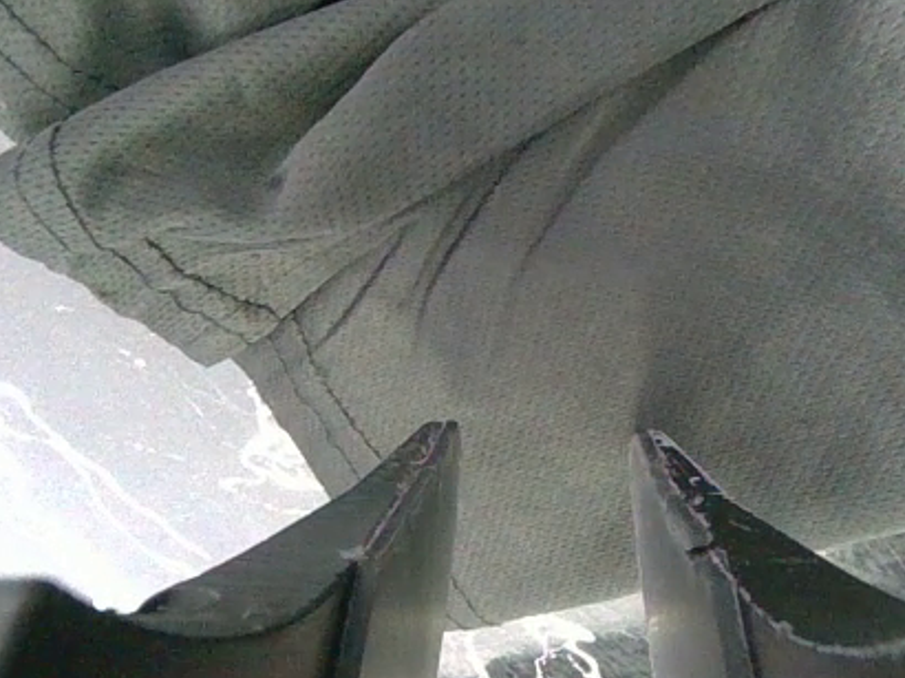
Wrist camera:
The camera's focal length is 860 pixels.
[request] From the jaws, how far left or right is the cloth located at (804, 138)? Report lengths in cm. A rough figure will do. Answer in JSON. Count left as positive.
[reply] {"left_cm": -3}
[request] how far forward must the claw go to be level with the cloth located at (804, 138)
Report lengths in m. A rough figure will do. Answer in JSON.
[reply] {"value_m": 0.01}
